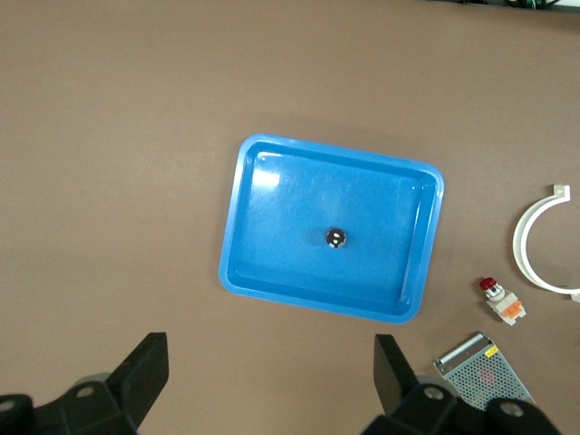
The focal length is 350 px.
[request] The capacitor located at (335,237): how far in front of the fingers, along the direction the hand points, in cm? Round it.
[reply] It's 38 cm.
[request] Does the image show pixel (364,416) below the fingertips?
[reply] Yes.
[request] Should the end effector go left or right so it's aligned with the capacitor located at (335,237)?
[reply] That's right.
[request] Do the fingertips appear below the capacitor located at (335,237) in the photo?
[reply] Yes.
